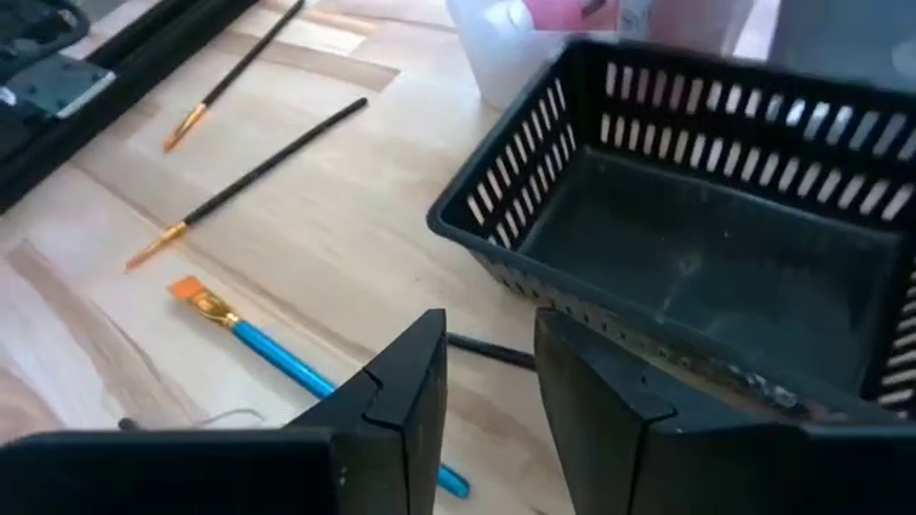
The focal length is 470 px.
Once the photo is flipped left to right, which side of the frame holds the thin black brush handle @ (265,166), right or left?

Right

After spinning the image half a turn, is the blue-handled brush @ (189,291) on the left-hand side?

No

If you stood behind the camera looking the way it points, which hand would be on the side of the thin black paintbrush @ (192,119): left or right?

Left

